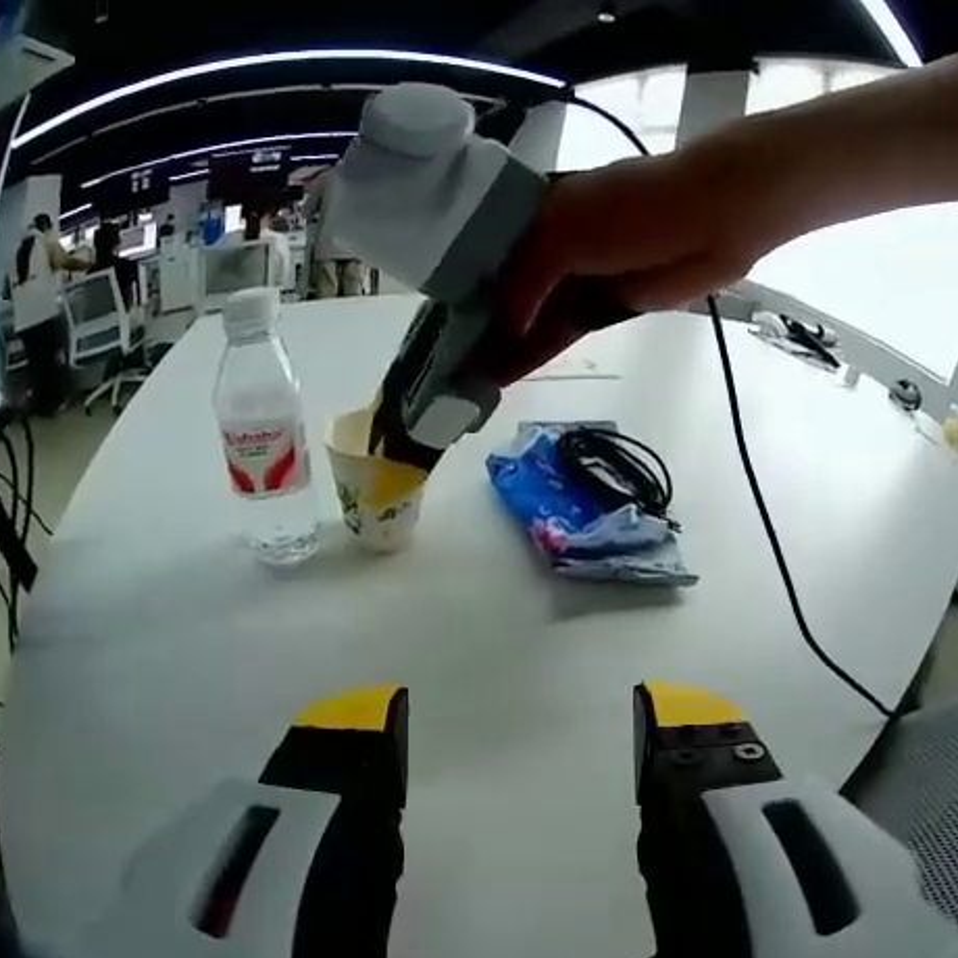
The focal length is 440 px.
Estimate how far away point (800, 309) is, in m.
2.123
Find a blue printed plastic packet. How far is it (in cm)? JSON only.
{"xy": [588, 542], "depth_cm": 28.9}
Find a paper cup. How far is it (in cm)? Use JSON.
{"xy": [380, 490], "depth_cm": 21.1}
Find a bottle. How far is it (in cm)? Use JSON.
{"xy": [255, 400], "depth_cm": 19.9}
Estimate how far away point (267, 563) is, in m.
0.267
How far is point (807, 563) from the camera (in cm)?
34.3
